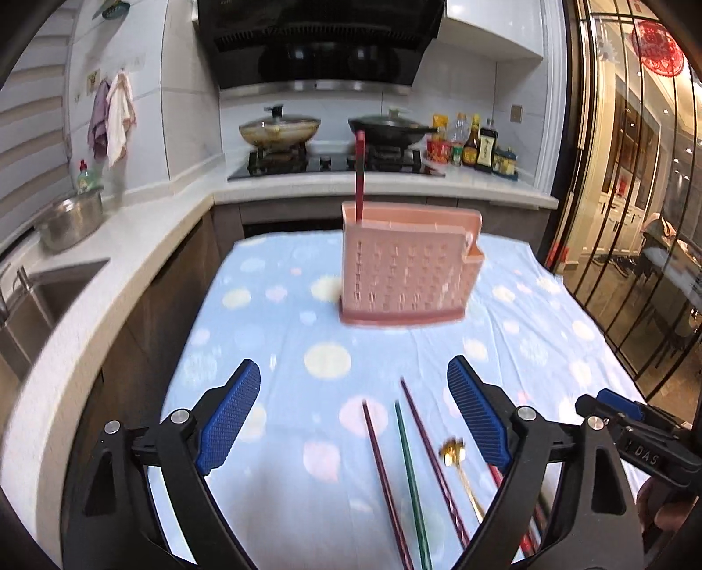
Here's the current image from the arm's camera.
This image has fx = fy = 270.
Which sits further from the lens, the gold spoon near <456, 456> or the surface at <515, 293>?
The surface at <515, 293>.

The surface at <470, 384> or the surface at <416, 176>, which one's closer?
The surface at <470, 384>.

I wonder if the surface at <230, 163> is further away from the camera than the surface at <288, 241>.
Yep.

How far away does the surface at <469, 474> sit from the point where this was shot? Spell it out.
Nineteen centimetres.

